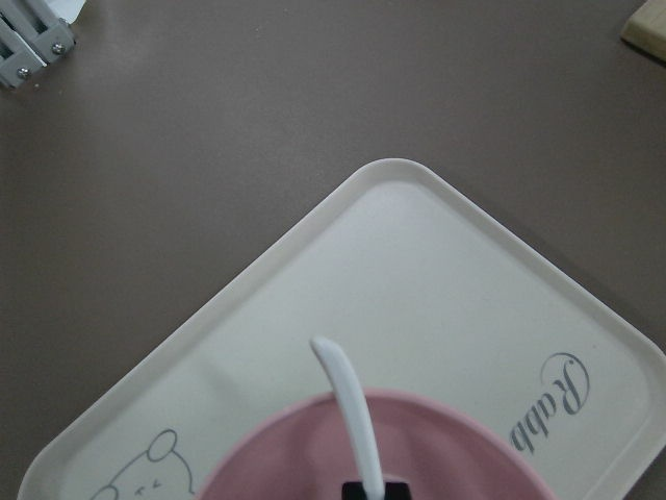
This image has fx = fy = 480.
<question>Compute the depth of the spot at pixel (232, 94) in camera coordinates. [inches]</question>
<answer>14.3 in</answer>
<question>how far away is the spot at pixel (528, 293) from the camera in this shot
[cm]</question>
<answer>27.9 cm</answer>
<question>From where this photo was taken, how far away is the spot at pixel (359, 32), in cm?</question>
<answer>37.4 cm</answer>
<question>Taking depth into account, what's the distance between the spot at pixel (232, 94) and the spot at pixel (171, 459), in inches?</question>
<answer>10.0 in</answer>
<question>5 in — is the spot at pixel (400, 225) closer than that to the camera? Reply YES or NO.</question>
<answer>NO</answer>
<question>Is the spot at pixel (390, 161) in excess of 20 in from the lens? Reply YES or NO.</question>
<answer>NO</answer>
